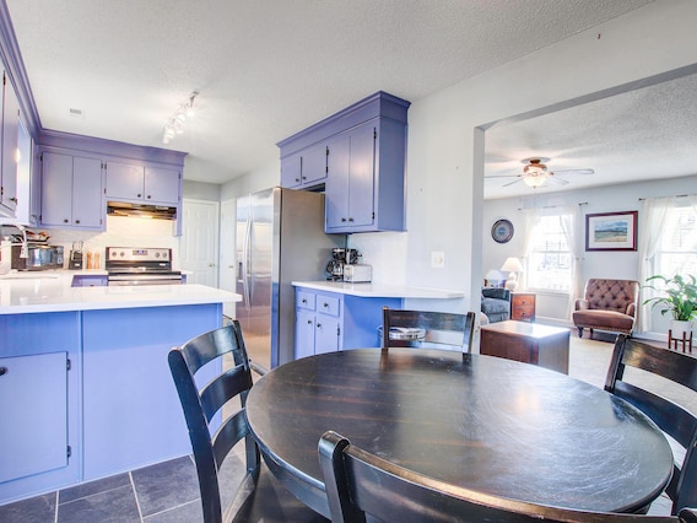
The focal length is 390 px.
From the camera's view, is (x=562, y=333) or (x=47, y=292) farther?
(x=562, y=333)

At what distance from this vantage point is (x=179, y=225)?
5.48m

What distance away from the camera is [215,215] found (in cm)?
719

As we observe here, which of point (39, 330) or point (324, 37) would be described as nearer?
point (39, 330)

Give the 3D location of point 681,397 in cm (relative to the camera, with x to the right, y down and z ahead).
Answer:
(303, 123, 353)

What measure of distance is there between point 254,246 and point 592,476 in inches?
142

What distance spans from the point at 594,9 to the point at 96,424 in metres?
3.37

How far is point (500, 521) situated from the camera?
1.30 ft

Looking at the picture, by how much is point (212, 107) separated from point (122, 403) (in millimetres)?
2639

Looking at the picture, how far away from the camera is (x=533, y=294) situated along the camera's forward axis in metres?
7.37

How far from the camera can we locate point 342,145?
146 inches

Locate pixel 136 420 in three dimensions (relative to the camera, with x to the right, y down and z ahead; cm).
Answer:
(-113, 85, 213)

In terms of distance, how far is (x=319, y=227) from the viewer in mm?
3915

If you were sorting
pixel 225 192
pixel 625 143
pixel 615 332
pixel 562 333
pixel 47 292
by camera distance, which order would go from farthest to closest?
pixel 225 192, pixel 615 332, pixel 625 143, pixel 562 333, pixel 47 292

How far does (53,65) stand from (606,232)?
7.56 m

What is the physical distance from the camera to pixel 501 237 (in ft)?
26.7

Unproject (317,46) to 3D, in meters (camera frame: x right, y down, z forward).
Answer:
(-0.20, -1.38, 2.53)

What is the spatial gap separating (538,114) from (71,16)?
2904mm

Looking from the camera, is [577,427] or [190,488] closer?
[577,427]

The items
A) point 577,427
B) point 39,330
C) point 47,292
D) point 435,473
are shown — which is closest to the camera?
point 435,473

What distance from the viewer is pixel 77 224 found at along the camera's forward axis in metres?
4.74

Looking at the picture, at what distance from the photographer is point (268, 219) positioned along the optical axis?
374cm

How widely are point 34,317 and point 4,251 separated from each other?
7.63ft
